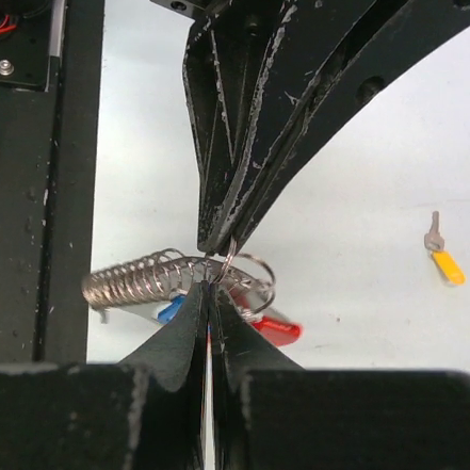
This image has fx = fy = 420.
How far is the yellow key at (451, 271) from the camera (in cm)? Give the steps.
True size ≈ 4.3 cm
Opposite edges: (438, 251), (460, 284)
Size in the image = √((460 - 438)² + (284 - 251)²) = 40 px
Distance from the camera = focal length · true size / size in the image = 420 · 4.3 / 40 = 45.1 cm
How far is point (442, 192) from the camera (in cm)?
51.0
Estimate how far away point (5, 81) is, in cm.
39.2
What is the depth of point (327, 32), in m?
0.107
